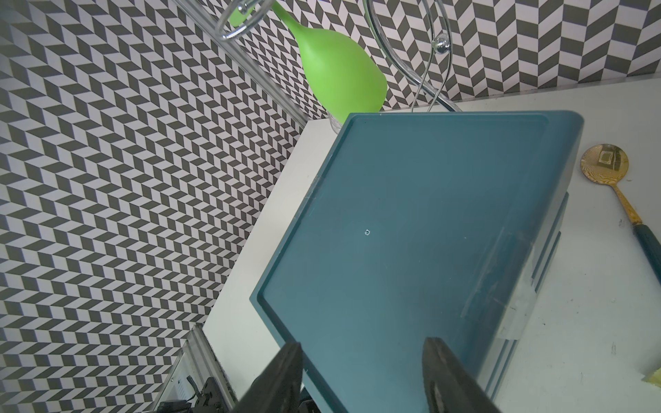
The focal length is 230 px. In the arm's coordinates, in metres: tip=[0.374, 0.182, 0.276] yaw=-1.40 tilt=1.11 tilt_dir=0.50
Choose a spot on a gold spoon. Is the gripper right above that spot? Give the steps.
Gold spoon: at (607, 168)
Spot straight below the gripper: (396, 350)
Error right in the image ≈ 0.209 m
Error up in the image ≈ 0.182 m
Image right, in the arm's axes = (cos(yaw), sin(yaw)) = (cos(-1.40), sin(-1.40)) = (0.170, -0.985)
Image up, in the arm's axes = (-sin(yaw), cos(yaw)) = (0.985, 0.170)
Move = error right × image right + error up × image up = 0.209 × (0.170, -0.985) + 0.182 × (0.985, 0.170) = (0.215, -0.175) m
Target = tip + move = (0.374, 0.182) + (0.215, -0.175) = (0.589, 0.007) m
Distance to move = √(0.215² + (-0.175)²) = 0.277 m
Lined up (within 0.02 m)? 0.277 ≥ 0.02, so no
